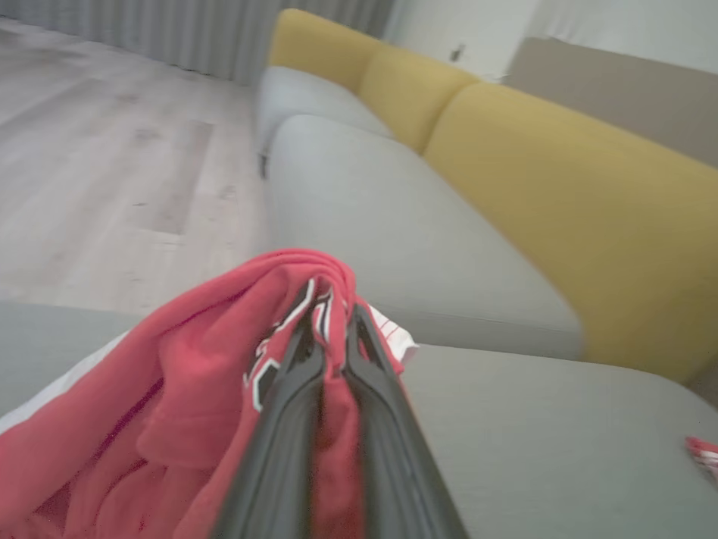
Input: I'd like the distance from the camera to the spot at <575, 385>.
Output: Roughly 20 inches from the viewpoint.
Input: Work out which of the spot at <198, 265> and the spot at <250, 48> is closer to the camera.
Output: The spot at <198, 265>.
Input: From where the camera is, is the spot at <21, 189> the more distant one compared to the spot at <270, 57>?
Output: no
